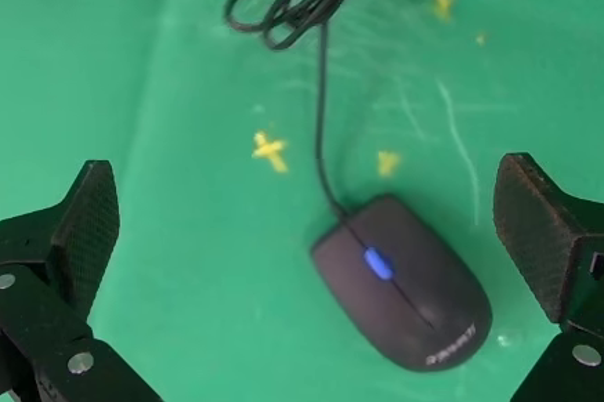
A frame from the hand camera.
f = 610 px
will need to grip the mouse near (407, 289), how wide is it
About 61 millimetres
